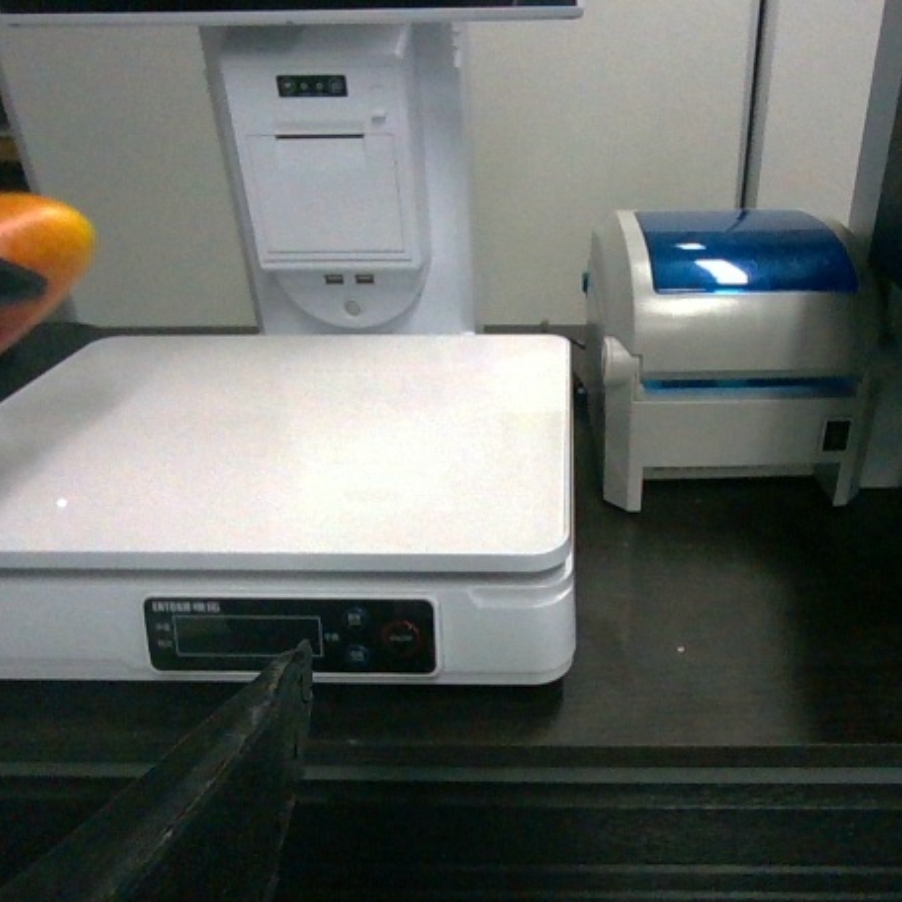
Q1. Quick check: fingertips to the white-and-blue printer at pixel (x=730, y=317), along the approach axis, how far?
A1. Counting only the direction the gripper points, the white-and-blue printer at pixel (x=730, y=317) is ahead of the jaw tips by 391 mm.

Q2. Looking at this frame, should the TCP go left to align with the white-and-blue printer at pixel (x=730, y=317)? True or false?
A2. false

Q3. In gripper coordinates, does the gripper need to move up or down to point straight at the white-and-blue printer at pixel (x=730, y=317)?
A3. In the gripper's frame, pointing straight at the white-and-blue printer at pixel (x=730, y=317) requires the gripper to move down.

